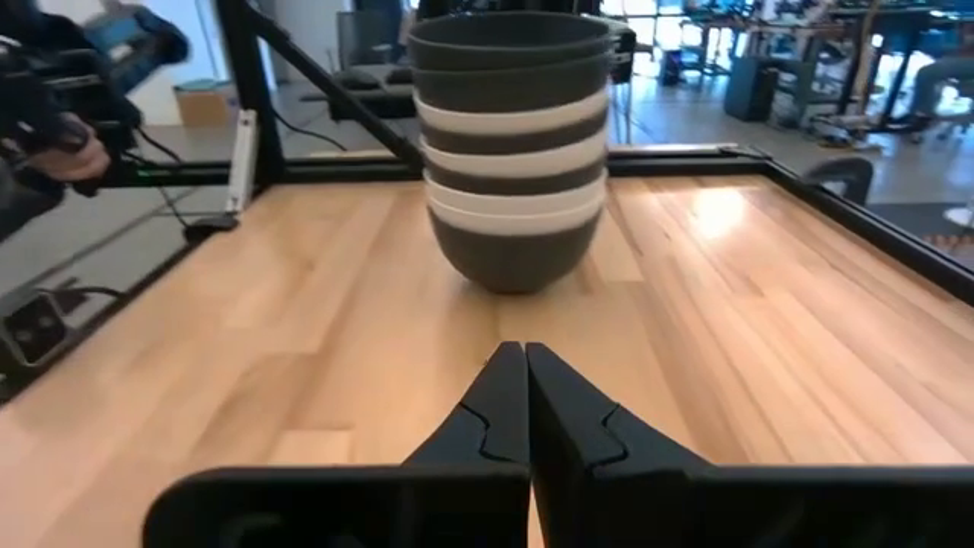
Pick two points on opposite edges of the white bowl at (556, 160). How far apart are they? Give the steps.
Real span ≈ 13.3 cm
Edges: (427, 160), (605, 151)
Span in the image = √((605 - 427)² + (160 - 151)²) = 178 px
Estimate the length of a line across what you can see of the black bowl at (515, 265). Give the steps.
Real span ≈ 11.6 cm
Edges: (442, 251), (584, 254)
Span in the image = √((584 - 442)² + (254 - 251)²) = 142 px
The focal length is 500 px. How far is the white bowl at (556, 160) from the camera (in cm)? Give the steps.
Depth = focal length · real span / span in the image = 500 · 13.3 / 178 = 37.4 cm
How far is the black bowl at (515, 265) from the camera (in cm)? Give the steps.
Depth = focal length · real span / span in the image = 500 · 11.6 / 142 = 40.8 cm
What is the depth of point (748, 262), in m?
0.484
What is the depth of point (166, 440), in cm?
30.2
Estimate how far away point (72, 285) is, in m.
0.400
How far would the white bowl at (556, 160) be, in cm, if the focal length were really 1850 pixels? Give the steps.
Depth = focal length · real span / span in the image = 1850 · 13.3 / 178 = 138.2 cm
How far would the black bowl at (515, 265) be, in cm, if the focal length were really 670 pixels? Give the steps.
Depth = focal length · real span / span in the image = 670 · 11.6 / 142 = 54.7 cm
